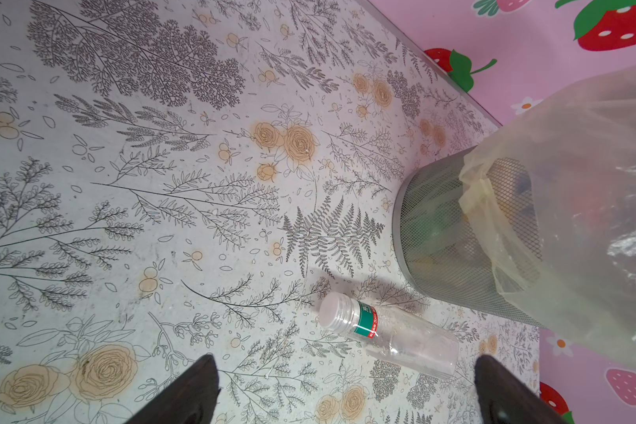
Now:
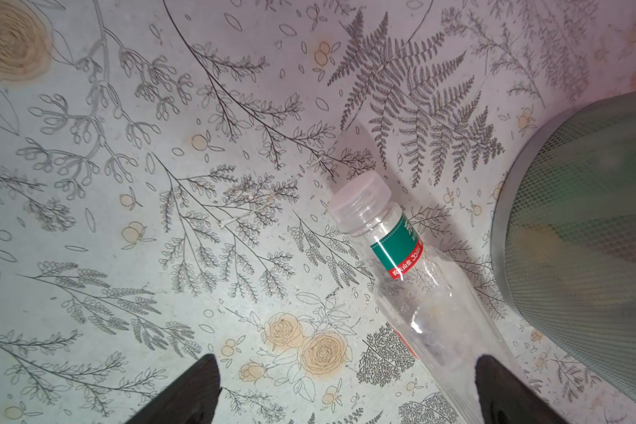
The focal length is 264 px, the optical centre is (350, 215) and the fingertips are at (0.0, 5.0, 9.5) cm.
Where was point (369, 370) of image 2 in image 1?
[381, 390]
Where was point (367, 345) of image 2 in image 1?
[373, 377]
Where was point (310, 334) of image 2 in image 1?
[340, 397]
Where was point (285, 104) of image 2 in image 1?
[270, 287]
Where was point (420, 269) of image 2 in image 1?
[380, 322]
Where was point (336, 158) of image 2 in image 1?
[308, 293]
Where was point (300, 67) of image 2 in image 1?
[269, 264]
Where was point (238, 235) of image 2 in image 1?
[278, 375]
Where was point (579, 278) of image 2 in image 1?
[446, 277]
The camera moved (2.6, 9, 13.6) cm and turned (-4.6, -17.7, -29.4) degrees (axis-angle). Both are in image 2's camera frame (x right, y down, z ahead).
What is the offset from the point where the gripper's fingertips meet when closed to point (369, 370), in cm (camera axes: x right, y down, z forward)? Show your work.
Same point in image 1: (381, 390)
Lens distortion: small, but non-square pixels can throw off triangulation
Depth by eye ~ 23.7 cm
Right of the camera ~ 1.7 cm
Down from the camera ~ 13.0 cm
From the fingertips = (right, down, depth) - fingertips = (1.7, 13.0, 23.7) - (0.0, 5.0, 9.5) = (1.7, 8.0, 14.2) cm
Is that point where the fingertips would close? no
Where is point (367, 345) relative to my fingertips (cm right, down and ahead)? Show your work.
Same point in image 1: (373, 377)
Lens distortion: small, but non-square pixels can throw off triangulation
Depth by eye ~ 23.1 cm
Right of the camera ~ 1.5 cm
Down from the camera ~ 10.6 cm
From the fingertips = (right, down, depth) - fingertips = (1.5, 10.6, 23.1) - (0.0, 5.0, 9.5) = (1.5, 5.6, 13.6) cm
Is that point where the fingertips would close? no
